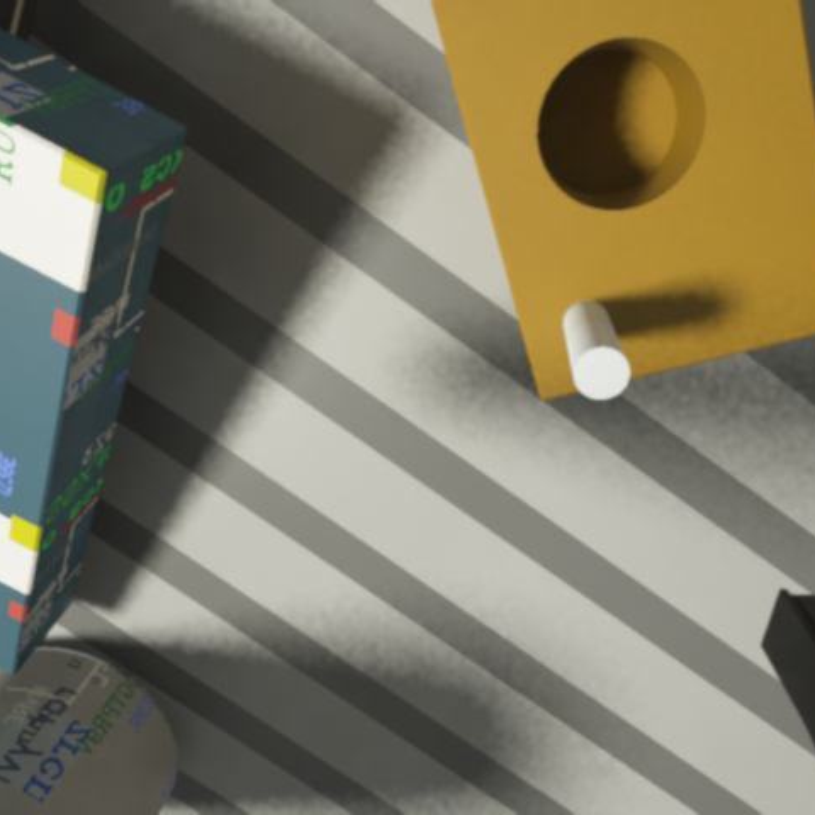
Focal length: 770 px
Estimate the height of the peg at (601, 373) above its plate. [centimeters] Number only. 2.0
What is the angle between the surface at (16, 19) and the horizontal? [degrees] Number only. 90
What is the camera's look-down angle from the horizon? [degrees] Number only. 68
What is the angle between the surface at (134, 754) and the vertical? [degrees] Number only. 0
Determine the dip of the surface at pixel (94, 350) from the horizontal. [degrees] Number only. 90
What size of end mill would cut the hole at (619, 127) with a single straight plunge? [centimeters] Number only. 1.8
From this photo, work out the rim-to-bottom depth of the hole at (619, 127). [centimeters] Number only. 1.8
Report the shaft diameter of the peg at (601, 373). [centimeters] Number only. 0.5
